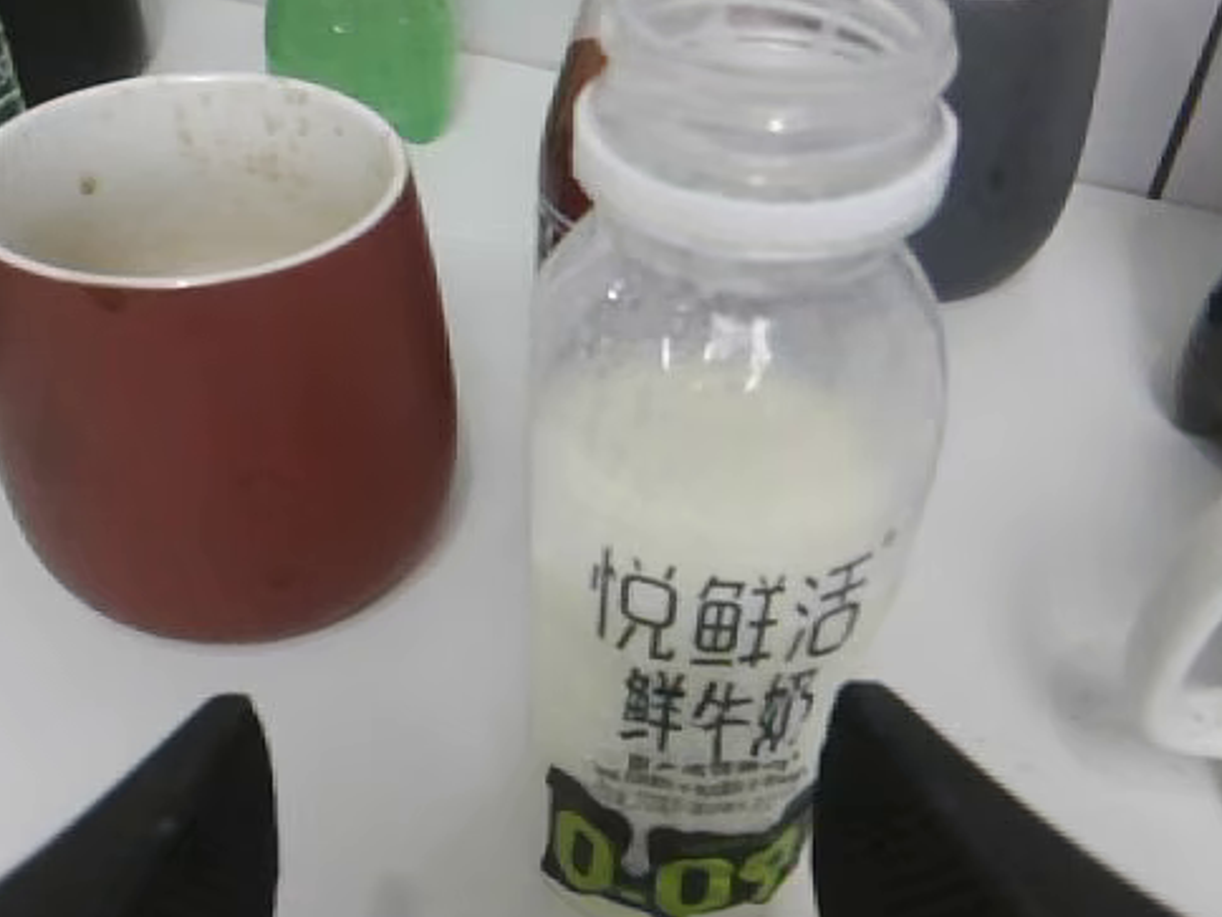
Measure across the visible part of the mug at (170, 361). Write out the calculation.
Physical size ≈ 10.9 cm
Edge pixels: (110, 83), (231, 644)
Size in the image = √((231 - 110)² + (644 - 83)²) = 574 px
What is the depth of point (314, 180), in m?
0.250
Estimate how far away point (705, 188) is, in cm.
12.0
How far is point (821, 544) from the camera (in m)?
0.141
